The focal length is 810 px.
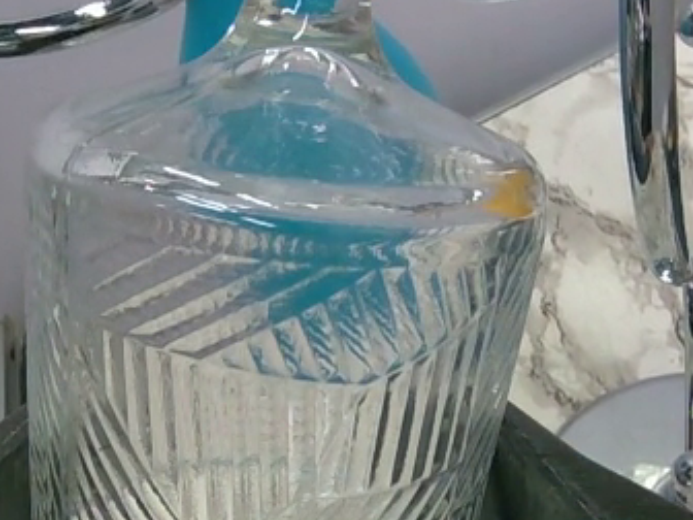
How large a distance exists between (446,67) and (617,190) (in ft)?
0.562

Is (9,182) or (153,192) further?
(9,182)

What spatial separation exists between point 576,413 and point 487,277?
33.1 cm

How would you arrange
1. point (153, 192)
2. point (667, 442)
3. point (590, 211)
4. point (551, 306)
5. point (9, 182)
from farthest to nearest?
point (9, 182) > point (590, 211) > point (551, 306) > point (667, 442) > point (153, 192)

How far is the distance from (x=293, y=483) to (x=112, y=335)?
2.6cm

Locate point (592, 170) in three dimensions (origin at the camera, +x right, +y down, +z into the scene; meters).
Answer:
(0.155, -0.056, 0.521)

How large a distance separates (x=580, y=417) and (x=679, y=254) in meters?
0.225

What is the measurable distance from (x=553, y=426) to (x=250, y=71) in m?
0.348

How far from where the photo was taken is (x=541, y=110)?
579mm

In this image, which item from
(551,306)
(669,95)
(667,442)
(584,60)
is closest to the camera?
(669,95)

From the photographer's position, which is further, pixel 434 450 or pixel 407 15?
pixel 407 15

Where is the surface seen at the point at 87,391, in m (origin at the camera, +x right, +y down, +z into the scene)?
(-0.029, 0.015, 0.088)

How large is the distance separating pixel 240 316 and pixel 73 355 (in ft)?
0.070

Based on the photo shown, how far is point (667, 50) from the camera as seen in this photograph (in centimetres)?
15.2

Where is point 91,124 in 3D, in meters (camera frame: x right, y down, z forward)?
(-0.028, -0.015, 0.089)

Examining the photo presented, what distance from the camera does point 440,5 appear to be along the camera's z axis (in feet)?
1.899

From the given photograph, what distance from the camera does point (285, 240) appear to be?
0.079 m

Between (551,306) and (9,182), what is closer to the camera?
(551,306)

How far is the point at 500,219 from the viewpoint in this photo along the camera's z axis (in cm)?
8.9

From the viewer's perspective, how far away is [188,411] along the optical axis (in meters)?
0.085

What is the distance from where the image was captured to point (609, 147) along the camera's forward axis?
1.740ft

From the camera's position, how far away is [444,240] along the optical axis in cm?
8.5

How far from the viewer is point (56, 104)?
54.3 centimetres
